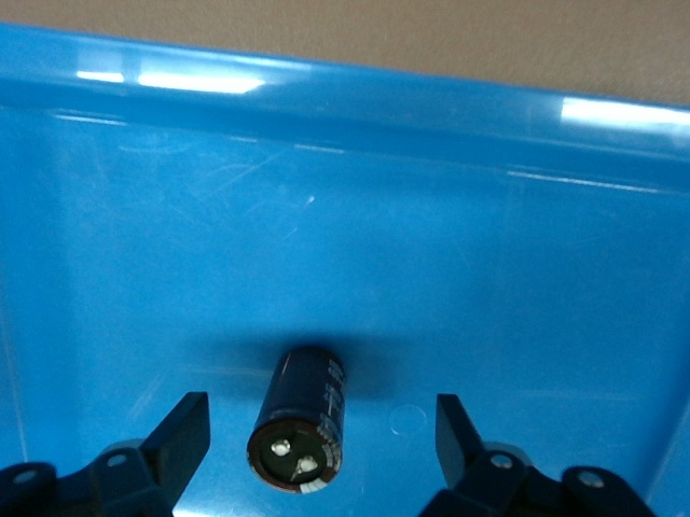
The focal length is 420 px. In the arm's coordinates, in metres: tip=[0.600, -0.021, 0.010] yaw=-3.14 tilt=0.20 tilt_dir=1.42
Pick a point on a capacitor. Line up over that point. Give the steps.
Capacitor: at (299, 421)
Spot straight below the gripper: (322, 420)
Offset right in the image ≈ -0.003 m
Offset up in the image ≈ 0.025 m
Image right, in the arm's axes = (cos(yaw), sin(yaw)) = (cos(-3.14), sin(-3.14)) = (-1.000, -0.002)
Image up, in the arm's axes = (-sin(yaw), cos(yaw)) = (0.002, -1.000)
Move = offset right * image right + offset up * image up = -0.003 * (-1.000, -0.002) + 0.025 * (0.002, -1.000) = (0.003, -0.025) m
New position = tip + move = (0.600, -0.021) + (0.003, -0.025) = (0.603, -0.046) m
Distance to move = sqrt(0.003^2 + (-0.025)^2) = 0.025 m
Lined up already (within 0.02 m)? 0.025 >= 0.02, so no
